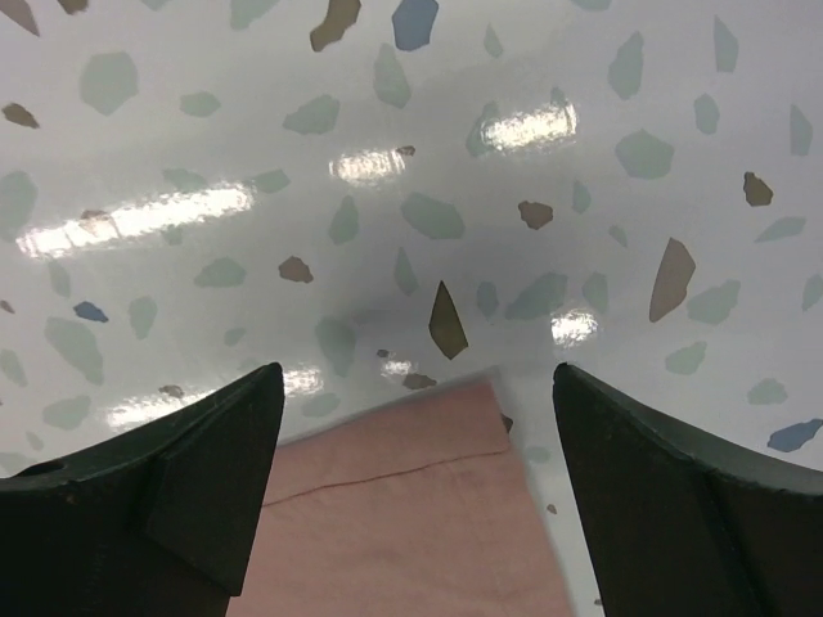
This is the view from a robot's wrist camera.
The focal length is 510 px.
**From the wrist camera view, how far is the pink cloth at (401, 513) from the fingertips? Answer in a sentence.**
The separation between the fingertips and the pink cloth measures 7.4 cm.

